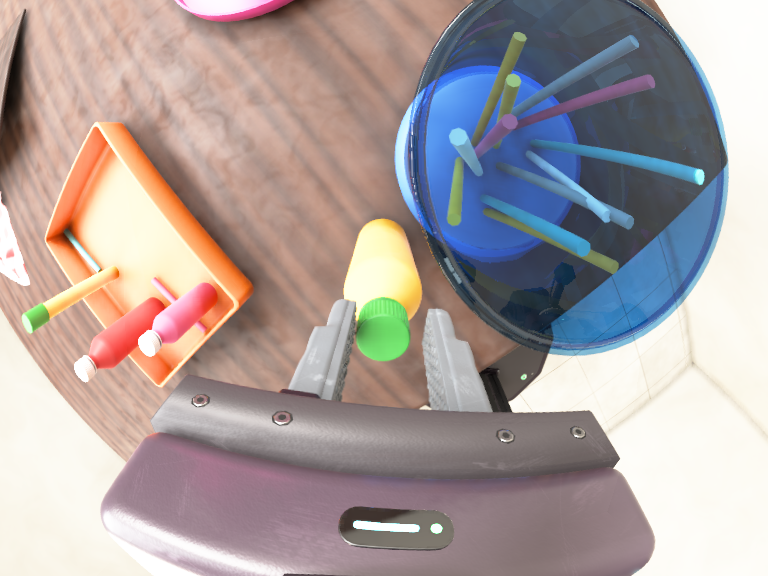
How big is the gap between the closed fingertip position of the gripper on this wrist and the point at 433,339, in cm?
3.3

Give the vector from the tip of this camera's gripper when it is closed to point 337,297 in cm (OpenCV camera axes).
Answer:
(-5.6, -0.6, 21.3)

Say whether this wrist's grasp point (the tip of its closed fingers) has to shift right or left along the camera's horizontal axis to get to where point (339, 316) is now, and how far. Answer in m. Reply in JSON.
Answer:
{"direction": "left", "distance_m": 0.022}

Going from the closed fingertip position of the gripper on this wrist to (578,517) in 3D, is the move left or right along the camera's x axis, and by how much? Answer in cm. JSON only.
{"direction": "right", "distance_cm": 3.4}

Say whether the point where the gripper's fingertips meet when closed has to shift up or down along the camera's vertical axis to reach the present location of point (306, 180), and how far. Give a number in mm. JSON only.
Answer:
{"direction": "up", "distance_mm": 129}

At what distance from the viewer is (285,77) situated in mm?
286

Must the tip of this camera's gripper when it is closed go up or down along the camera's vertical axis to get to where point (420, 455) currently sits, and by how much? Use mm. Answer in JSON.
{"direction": "down", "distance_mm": 17}

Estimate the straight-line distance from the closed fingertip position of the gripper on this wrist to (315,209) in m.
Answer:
0.216

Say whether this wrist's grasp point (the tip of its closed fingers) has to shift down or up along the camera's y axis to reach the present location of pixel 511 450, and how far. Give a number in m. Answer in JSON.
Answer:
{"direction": "down", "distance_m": 0.019}

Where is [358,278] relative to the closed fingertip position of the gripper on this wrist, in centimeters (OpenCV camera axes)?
(-1.9, -2.3, 3.9)

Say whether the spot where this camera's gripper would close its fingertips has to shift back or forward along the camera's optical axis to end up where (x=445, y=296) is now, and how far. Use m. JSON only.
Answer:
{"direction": "forward", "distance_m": 0.209}

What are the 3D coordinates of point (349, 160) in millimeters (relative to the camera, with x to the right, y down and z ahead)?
(-35, -130, 320)

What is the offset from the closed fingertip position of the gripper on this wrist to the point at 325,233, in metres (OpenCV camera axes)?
(-0.066, -0.075, 0.186)

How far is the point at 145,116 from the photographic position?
0.295 m

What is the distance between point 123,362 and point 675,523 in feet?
6.519

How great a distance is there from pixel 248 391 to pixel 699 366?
85.57 inches

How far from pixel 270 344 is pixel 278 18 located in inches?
15.36

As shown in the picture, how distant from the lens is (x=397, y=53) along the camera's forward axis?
27.6 cm

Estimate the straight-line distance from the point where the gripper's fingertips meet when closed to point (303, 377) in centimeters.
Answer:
7.0

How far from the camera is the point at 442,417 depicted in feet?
0.237
